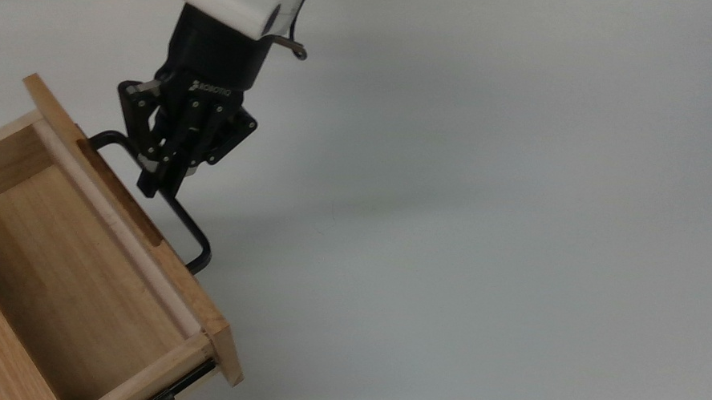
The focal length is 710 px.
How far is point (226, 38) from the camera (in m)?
0.55
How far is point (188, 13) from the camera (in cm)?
55.5
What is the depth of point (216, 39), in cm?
54.7
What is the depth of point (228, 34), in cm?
54.6
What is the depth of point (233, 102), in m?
0.62
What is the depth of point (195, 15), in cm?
54.9
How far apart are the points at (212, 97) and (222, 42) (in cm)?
6.3
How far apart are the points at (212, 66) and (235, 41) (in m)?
0.03
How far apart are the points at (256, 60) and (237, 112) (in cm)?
7.7
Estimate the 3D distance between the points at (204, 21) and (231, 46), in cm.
2.7
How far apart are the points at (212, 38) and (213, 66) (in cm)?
2.1
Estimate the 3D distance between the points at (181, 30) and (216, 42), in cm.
3.5
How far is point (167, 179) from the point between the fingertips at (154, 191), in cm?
1.7
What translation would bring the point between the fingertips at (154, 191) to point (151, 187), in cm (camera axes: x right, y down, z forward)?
0.3, -0.2, -2.0
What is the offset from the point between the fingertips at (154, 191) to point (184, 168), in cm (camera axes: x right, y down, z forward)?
3.0, -2.0, -1.2
